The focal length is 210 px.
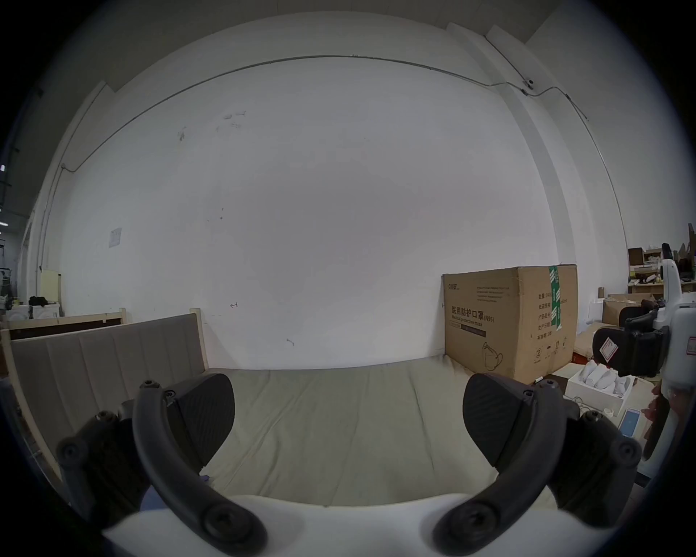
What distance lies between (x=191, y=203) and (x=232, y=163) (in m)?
0.406

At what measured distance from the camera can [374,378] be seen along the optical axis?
94.3 cm

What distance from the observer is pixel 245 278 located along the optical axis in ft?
3.670

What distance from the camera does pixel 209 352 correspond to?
3.528 feet

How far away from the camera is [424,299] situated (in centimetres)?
118.1

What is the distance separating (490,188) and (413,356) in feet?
4.432

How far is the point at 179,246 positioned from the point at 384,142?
5.137 ft

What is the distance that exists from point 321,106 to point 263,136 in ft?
1.633

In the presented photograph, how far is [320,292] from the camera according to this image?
3.758 feet

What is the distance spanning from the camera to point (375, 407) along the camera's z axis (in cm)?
67.2

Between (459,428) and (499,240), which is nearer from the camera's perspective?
(459,428)

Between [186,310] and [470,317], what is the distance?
66.19 inches

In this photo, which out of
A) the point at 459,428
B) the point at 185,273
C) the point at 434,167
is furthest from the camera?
the point at 434,167

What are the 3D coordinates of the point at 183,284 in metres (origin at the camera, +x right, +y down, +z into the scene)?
(-1.091, 0.031, 1.082)

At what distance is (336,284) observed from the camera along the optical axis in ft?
3.784

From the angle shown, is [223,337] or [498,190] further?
[498,190]

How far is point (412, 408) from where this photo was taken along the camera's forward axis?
633 millimetres

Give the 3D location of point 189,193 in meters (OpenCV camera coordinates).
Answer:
(-1.135, -0.615, 1.105)

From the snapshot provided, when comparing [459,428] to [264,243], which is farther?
[264,243]

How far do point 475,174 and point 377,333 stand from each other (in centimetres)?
135.4

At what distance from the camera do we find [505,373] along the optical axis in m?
0.616

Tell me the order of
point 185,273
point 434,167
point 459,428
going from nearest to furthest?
point 459,428, point 185,273, point 434,167

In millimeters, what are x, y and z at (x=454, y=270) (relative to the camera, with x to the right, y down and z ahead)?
(669, -56, 1196)
